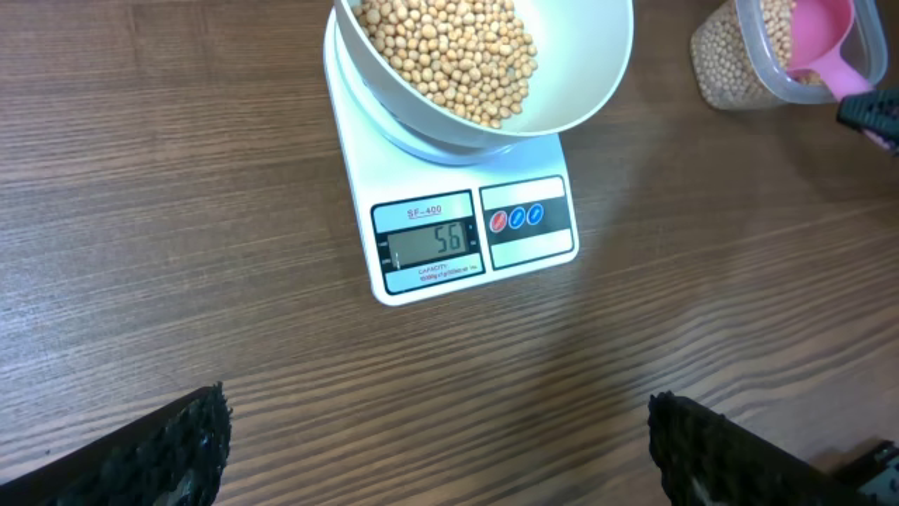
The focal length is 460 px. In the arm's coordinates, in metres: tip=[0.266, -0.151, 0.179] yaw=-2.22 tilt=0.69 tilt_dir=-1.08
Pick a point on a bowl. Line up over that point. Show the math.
Bowl: pixel (582, 28)
Where the gripper would land: (342, 358)
Gap right in the image ≈ 0.125 m
Gap up in the image ≈ 0.201 m
Image right, in the arm's axes = (cos(yaw), sin(yaw)) = (cos(-2.22), sin(-2.22)) = (-0.605, -0.797)
Image up, in the arm's axes = (-sin(yaw), cos(yaw)) = (0.797, -0.605)
Move = gap right × image right + gap up × image up = 0.125 × (-0.605, -0.797) + 0.201 × (0.797, -0.605) = (0.085, -0.221) m
Target = tip + move = (0.266, -0.151) + (0.085, -0.221) = (0.351, -0.372) m
Length of the move = √(0.085² + (-0.221)²) = 0.237 m
Already lined up (within 0.02 m)? 0.237 ≥ 0.02, so no
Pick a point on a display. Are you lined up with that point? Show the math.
Display: pixel (429, 243)
Where the gripper would land: (342, 358)
Gap right in the image ≈ 0.047 m
Gap up in the image ≈ 0.070 m
Image right, in the arm's axes = (cos(yaw), sin(yaw)) = (cos(-2.22), sin(-2.22)) = (-0.605, -0.797)
Image up, in the arm's axes = (-sin(yaw), cos(yaw)) = (0.797, -0.605)
Move = gap right × image right + gap up × image up = 0.047 × (-0.605, -0.797) + 0.070 × (0.797, -0.605) = (0.027, -0.080) m
Target = tip + move = (0.266, -0.151) + (0.027, -0.080) = (0.293, -0.231) m
Length of the move = √(0.027² + (-0.080)²) = 0.084 m
Lined up (within 0.02 m)? 0.084 ≥ 0.02, so no
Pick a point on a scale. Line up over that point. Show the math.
Scale: pixel (467, 210)
Where the gripper would land: (342, 358)
Gap right in the image ≈ 0.071 m
Gap up in the image ≈ 0.093 m
Image right, in the arm's axes = (cos(yaw), sin(yaw)) = (cos(-2.22), sin(-2.22)) = (-0.605, -0.797)
Image up, in the arm's axes = (-sin(yaw), cos(yaw)) = (0.797, -0.605)
Move = gap right × image right + gap up × image up = 0.071 × (-0.605, -0.797) + 0.093 × (0.797, -0.605) = (0.031, -0.113) m
Target = tip + move = (0.266, -0.151) + (0.031, -0.113) = (0.297, -0.264) m
Length of the move = √(0.031² + (-0.113)²) = 0.117 m
Already lined up (within 0.02 m)? 0.117 ≥ 0.02, so no
